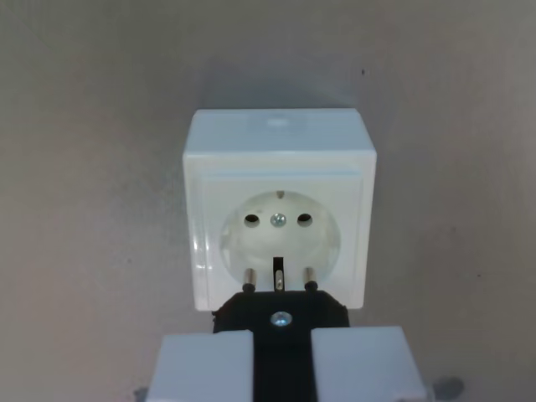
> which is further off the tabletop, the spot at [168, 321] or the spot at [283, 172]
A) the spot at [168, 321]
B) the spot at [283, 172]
B
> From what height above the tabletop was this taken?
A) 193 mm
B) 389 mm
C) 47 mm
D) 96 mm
A
